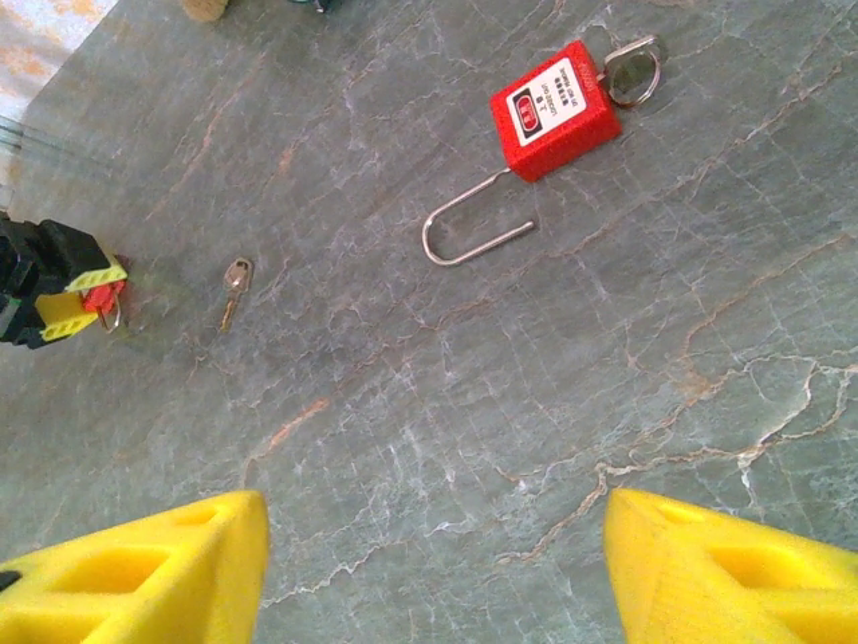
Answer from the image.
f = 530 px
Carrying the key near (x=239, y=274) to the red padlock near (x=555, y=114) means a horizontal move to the right in the frame.
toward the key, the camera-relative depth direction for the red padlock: farther
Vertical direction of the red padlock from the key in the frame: up
